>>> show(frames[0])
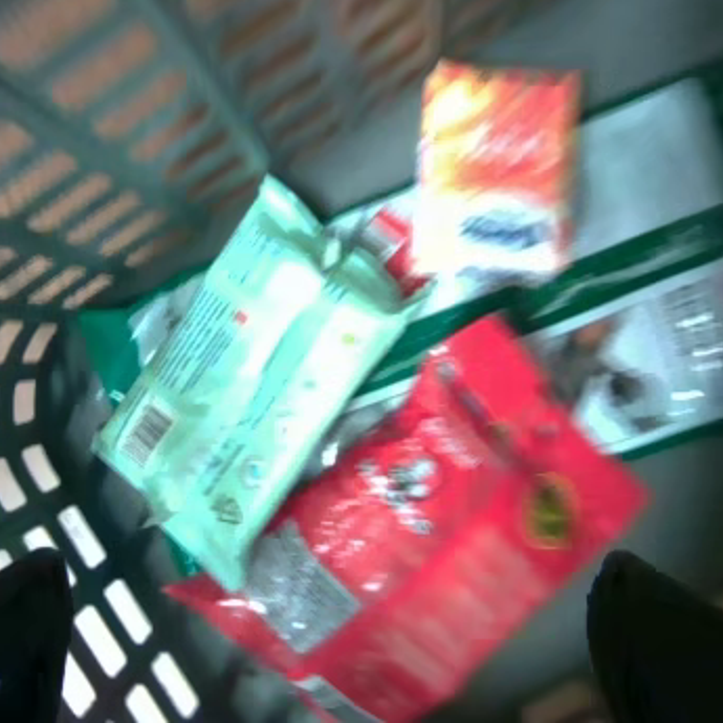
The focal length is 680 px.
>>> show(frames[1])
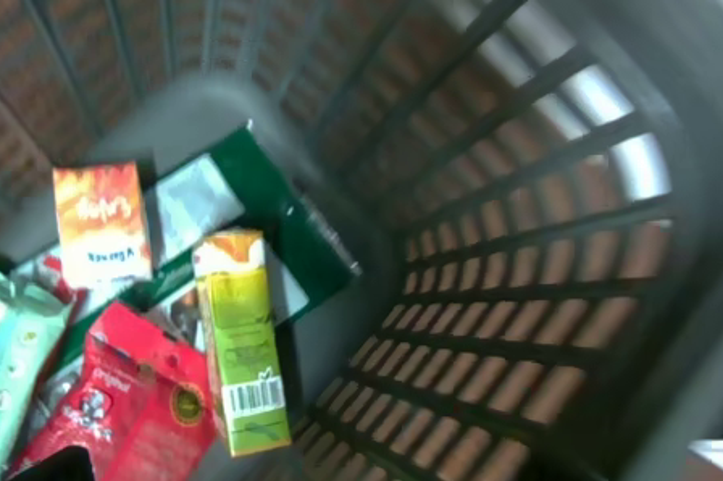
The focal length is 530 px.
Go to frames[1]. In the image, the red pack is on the left.
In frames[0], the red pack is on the right.
